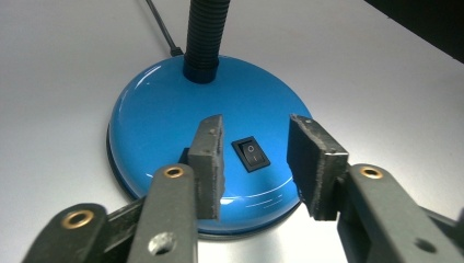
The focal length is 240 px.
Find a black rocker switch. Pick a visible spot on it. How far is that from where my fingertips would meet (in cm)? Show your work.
Where the fingertips would meet: at (253, 135), depth: about 11.2 cm
Black rocker switch: at (246, 148), depth: about 13.7 cm
Forward = object depth - fingertip depth = 13.7 - 11.2 = 2.5 cm
Right of the fingertips: about -0.1 cm
Down from the fingertips: about 0.8 cm
Straight-line distance = sqrt(forward^2 + right^2 + down^2) = sqrt(2.5^2 + (-0.1)^2 + 0.8^2) = 2.6 cm
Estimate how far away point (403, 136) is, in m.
0.22
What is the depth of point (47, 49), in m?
0.19
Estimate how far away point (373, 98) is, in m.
0.25
